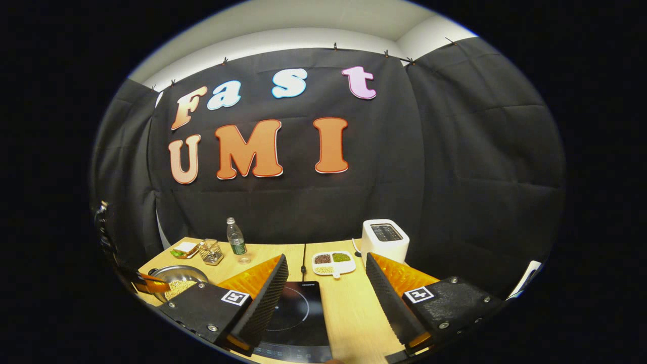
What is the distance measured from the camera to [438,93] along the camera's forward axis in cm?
62.0

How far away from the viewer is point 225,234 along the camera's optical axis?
0.73m

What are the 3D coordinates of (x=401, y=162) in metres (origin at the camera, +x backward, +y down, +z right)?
(-0.788, -0.141, 0.408)

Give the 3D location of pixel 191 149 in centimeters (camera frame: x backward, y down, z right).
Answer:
(-62.6, -22.3, -72.5)

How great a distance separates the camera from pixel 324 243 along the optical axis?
2.258 feet

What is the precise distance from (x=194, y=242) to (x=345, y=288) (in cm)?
82.7

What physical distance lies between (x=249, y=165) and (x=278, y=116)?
29.9 centimetres

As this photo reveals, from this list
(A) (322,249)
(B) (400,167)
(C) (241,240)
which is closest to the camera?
(C) (241,240)

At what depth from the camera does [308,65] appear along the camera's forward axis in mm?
665

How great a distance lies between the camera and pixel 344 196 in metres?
0.78

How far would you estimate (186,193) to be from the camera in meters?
0.67

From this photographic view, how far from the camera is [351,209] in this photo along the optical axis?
31.24 inches

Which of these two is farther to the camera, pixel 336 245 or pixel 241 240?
pixel 336 245

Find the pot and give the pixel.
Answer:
[177,275]

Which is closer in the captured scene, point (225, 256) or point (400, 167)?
point (225, 256)

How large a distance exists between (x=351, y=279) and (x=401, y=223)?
547 mm

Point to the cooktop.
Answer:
(295, 308)

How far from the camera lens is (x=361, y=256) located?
55.5cm

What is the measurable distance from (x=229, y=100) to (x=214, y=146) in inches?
11.71
